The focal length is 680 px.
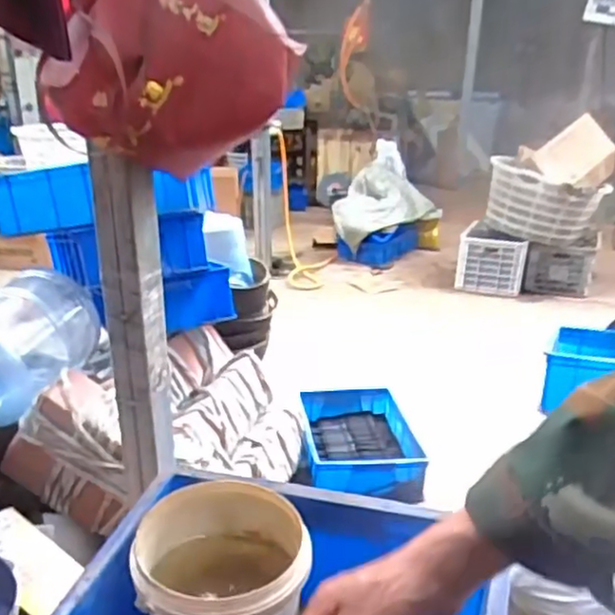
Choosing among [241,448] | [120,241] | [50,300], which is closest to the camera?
[120,241]

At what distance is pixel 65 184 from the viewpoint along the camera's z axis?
1.788 meters

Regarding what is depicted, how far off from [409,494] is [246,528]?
1496 mm

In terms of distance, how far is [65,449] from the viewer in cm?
151.2

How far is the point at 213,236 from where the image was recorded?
8.342 feet

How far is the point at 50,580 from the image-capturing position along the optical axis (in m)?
1.292

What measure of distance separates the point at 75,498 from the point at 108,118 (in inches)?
37.68

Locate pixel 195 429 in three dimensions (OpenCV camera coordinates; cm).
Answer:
(-29.3, 31.8, 171.1)

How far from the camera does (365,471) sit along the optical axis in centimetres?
202.6

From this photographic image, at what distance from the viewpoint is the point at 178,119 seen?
108.2 cm

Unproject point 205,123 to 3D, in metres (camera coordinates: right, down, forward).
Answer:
(-0.163, -0.279, 1.107)

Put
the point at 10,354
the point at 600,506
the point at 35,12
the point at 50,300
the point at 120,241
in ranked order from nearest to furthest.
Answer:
1. the point at 600,506
2. the point at 35,12
3. the point at 120,241
4. the point at 10,354
5. the point at 50,300

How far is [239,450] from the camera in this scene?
1875mm

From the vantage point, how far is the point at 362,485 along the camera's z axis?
79.36 inches

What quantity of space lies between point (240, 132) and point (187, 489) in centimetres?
68.0

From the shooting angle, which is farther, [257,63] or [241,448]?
[241,448]

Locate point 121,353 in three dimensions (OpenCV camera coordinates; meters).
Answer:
(-0.352, 0.090, 1.262)

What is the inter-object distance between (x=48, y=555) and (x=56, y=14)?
0.981 meters

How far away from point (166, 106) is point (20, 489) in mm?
1064

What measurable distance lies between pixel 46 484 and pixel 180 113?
39.65 inches

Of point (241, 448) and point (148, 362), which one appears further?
point (241, 448)

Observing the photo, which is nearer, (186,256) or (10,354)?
(10,354)

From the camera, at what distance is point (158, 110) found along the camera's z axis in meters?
1.059
